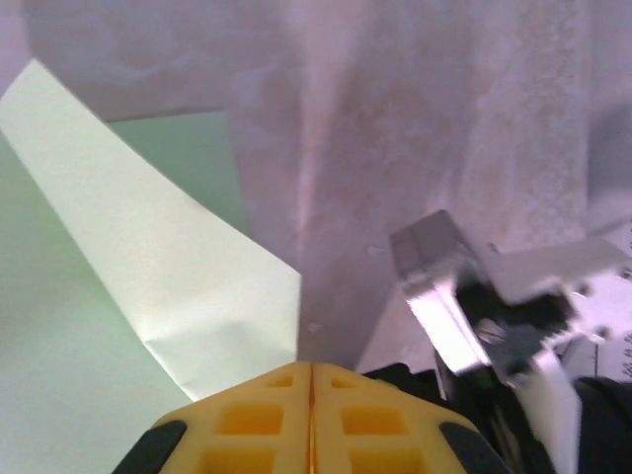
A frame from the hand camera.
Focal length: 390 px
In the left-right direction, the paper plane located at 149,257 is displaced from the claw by 5 centimetres left.
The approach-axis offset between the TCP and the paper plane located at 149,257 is 4 centimetres.
